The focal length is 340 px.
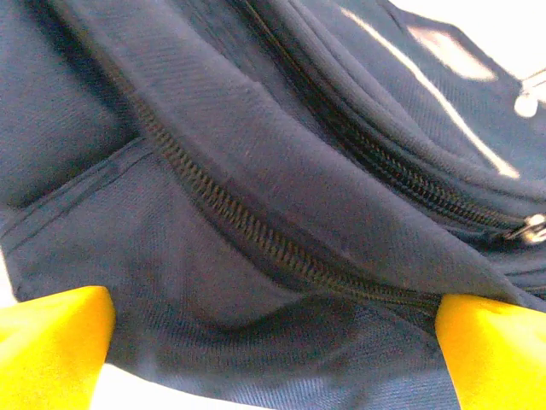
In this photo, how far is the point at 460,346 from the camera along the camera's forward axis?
0.275ft

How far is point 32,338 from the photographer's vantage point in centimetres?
6.6

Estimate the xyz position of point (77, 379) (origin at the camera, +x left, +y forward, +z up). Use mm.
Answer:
(47, 79, -42)

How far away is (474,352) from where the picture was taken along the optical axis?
7.8cm

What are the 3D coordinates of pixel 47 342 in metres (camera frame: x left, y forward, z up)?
(0.047, 0.069, -0.029)

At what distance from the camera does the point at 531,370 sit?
0.202 feet

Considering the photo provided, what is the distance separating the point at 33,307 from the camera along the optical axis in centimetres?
7.7

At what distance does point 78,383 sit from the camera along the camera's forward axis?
0.080 meters

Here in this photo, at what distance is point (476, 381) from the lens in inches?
3.05

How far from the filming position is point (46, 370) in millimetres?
69

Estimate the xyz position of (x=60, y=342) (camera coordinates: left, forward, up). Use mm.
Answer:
(47, 73, -31)

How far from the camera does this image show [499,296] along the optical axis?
0.276ft
